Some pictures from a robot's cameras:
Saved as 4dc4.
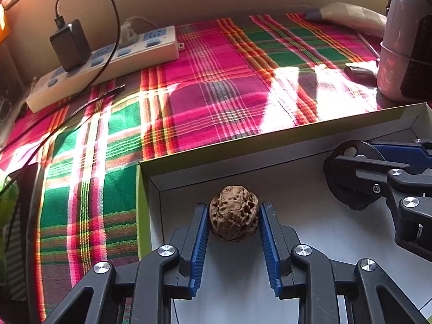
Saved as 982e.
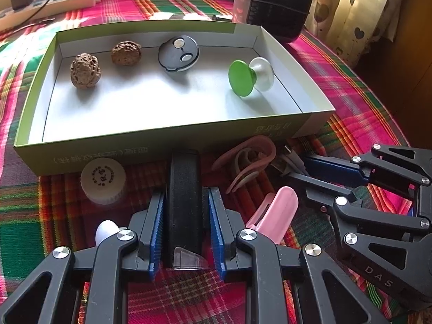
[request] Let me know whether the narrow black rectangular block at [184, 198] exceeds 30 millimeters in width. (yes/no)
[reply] No
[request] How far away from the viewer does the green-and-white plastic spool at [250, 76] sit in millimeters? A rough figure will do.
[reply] 172 millimeters or so.
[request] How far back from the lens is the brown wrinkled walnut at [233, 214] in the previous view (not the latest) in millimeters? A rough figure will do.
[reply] Estimated at 101 millimeters.
